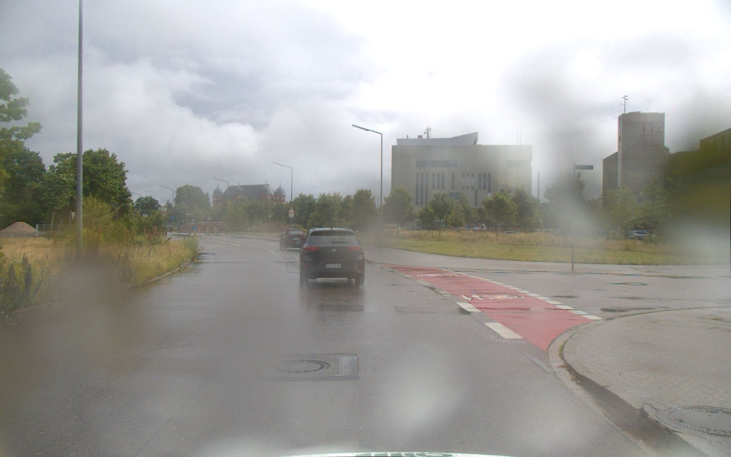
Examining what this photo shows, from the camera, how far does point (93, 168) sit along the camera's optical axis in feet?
244

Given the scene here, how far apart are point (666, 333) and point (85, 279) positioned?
12.1 meters

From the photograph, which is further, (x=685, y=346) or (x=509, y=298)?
(x=509, y=298)

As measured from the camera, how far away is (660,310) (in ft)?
38.4

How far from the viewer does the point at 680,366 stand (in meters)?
6.49

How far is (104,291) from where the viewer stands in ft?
47.7

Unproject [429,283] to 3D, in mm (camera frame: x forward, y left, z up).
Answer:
(17664, -1674, -1597)

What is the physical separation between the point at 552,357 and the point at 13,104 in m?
16.5

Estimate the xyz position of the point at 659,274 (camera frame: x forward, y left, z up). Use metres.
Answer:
(21.87, -10.27, -1.68)

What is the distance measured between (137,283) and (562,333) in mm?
12313

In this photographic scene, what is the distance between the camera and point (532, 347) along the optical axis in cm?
794

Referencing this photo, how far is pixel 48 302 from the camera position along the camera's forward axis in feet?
38.2

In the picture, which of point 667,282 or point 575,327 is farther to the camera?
point 667,282

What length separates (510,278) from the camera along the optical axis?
62.7 ft

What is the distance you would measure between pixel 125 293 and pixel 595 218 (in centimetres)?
6940

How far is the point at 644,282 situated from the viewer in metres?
18.0

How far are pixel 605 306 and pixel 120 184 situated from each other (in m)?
75.1

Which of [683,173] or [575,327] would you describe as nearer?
[575,327]

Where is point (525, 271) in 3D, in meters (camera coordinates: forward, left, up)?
(22.84, -5.75, -1.64)

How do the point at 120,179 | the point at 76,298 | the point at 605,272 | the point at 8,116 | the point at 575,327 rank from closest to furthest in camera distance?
the point at 575,327 < the point at 76,298 < the point at 8,116 < the point at 605,272 < the point at 120,179

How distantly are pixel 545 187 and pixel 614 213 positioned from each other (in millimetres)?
22708

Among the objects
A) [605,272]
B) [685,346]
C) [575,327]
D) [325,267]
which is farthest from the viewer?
[605,272]

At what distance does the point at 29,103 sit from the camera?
1759cm
